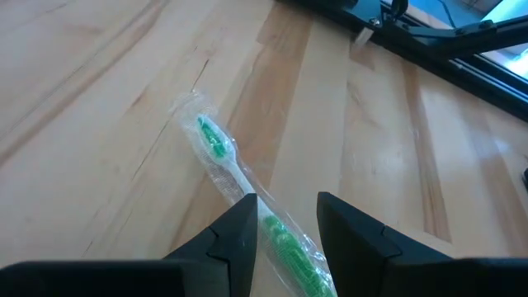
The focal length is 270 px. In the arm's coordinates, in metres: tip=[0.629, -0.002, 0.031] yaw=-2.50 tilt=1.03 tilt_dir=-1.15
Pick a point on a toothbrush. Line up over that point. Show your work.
Toothbrush: at (292, 256)
Where the gripper would land: (265, 223)
Error right in the image ≈ 0.013 m
Error up in the image ≈ -0.014 m
Image right, in the arm's axes = (cos(yaw), sin(yaw)) = (cos(-2.50), sin(-2.50)) = (-0.801, -0.598)
Image up, in the arm's axes = (-sin(yaw), cos(yaw)) = (0.598, -0.801)
Move = error right × image right + error up × image up = 0.013 × (-0.801, -0.598) + (-0.014) × (0.598, -0.801) = (-0.019, 0.003) m
New position = tip + move = (0.629, -0.002) + (-0.019, 0.003) = (0.610, 0.001) m
Distance to move = √((-0.019)² + 0.003²) = 0.019 m
Lined up before the move (within 0.02 m)? 0.019 < 0.02, so yes
